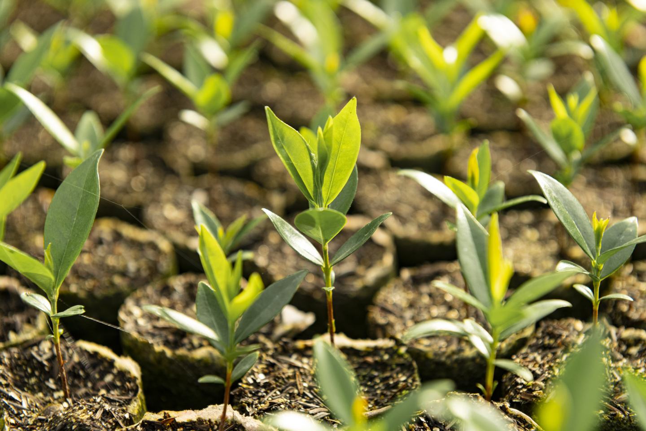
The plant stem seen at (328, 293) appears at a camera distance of 28.7 cm.
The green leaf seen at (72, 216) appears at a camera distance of 27.9 cm.
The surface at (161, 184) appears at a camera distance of 42.8 cm.
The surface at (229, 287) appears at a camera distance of 26.3 cm.
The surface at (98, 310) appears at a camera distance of 34.9 cm.
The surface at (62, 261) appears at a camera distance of 27.7 cm.
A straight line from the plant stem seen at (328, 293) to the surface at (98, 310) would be 10.6 cm long.
